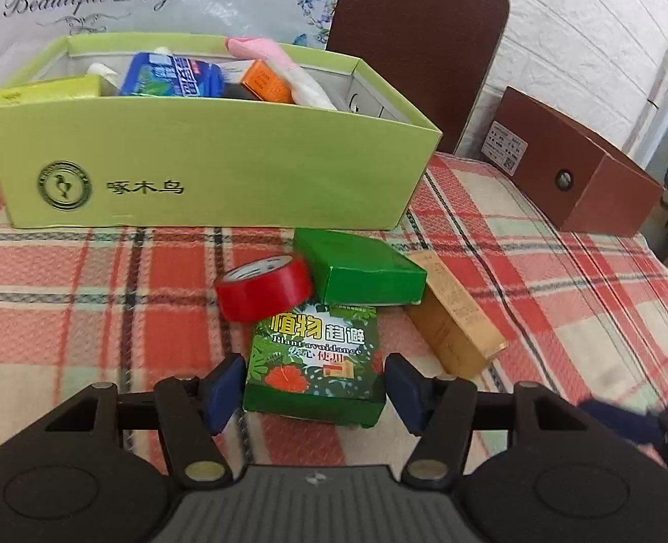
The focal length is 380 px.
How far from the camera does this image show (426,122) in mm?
234

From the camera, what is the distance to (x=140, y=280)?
18.4 centimetres

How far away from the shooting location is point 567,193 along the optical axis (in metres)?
0.365

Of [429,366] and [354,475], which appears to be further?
[429,366]

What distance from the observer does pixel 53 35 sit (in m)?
0.222

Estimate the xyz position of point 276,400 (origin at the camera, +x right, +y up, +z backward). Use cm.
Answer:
(-2.2, -5.0, -13.9)

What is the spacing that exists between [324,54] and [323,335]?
10.59 inches

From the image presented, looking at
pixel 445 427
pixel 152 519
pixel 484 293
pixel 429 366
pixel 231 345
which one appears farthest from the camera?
pixel 484 293

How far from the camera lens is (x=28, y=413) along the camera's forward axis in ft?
0.375

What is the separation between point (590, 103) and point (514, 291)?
1.587 feet

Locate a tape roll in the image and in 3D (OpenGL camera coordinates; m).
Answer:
(265, 289), at (-0.028, -0.007, -0.155)

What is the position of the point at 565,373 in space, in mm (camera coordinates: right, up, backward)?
(170, -74, -233)

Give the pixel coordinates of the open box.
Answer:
(219,164)

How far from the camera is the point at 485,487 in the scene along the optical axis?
0.054 meters

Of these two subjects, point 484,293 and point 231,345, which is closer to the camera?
point 231,345

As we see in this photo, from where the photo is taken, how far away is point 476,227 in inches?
12.90

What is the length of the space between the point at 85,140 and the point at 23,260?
0.263ft

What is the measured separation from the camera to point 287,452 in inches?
5.74

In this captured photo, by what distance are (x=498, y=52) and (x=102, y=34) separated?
452 millimetres
